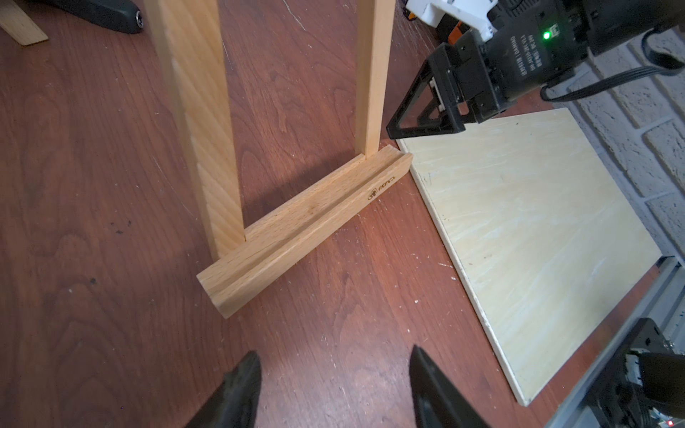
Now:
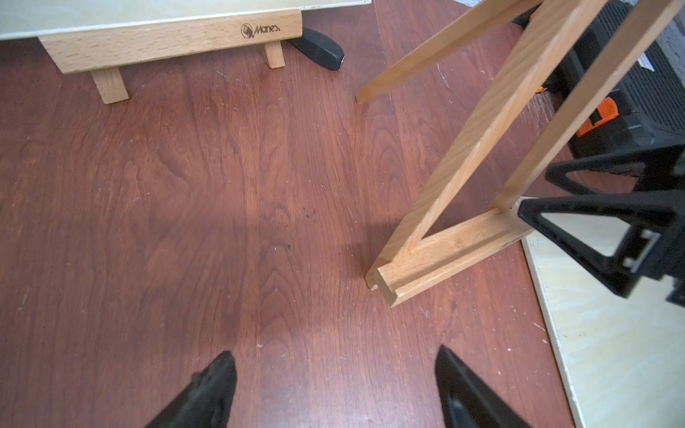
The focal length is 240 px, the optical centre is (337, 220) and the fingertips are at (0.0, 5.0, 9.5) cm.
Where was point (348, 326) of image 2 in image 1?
[204, 352]
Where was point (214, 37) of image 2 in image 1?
out of view
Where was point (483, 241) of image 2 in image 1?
[344, 196]
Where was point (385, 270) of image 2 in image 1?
[208, 274]
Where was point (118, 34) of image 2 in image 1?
out of view
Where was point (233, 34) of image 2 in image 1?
out of view
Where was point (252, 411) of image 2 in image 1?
out of view
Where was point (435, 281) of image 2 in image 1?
[280, 265]
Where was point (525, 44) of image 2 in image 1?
out of view
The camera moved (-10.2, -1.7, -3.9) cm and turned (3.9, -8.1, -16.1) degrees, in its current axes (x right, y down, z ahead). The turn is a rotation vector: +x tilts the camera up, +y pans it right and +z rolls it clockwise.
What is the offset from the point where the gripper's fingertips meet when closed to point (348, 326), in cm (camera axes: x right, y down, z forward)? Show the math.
Same point in image 1: (204, 352)
Lens distortion: small
Corrected for the turn = (204, 352) rotated by (-3.9, 8.1, 16.1) degrees = (210, 327)
Parallax in x = 210 - 348 = -138 px
Pixels from centre = 210 - 337 = -127 px
Depth = (focal length × move right - pixels from centre × move ahead) / parallax = (240 × (-10.2) - (-127) × (-3.9)) / (-138) = (-2448 - 495.3) / (-138) = -2943.3 / (-138) = 21.3 cm
Right of the camera ≈ 1.0 cm
Down from the camera ≈ 8.8 cm
Offset = (right, down, depth) - fingertips = (1.0, 8.8, 21.3) - (0.0, 5.0, 9.5) = (1.0, 3.8, 11.8) cm
Would closing now pinch that exact spot? no
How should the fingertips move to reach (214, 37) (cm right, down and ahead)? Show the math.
Same point in image 1: out of view, so can't triangulate
Depth by eye ≈ 20.5 cm
Right of the camera ≈ -10.5 cm
Down from the camera ≈ -14.7 cm
Offset = (right, down, depth) - fingertips = (-10.5, -14.7, 20.5) - (0.0, 5.0, 9.5) = (-10.5, -19.7, 11.0) cm
Would closing now pinch that exact spot? no
